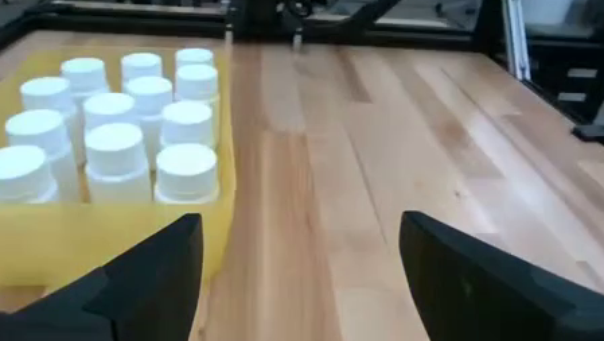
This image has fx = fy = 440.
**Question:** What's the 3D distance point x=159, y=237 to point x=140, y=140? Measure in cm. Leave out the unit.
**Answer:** 19.4

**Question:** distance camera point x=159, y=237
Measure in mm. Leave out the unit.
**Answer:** 88

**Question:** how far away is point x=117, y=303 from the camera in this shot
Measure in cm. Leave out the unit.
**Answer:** 6.1

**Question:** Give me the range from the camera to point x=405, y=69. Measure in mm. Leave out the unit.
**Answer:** 634

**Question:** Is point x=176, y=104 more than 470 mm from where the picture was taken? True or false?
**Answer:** False

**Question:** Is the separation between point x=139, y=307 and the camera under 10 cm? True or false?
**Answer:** True

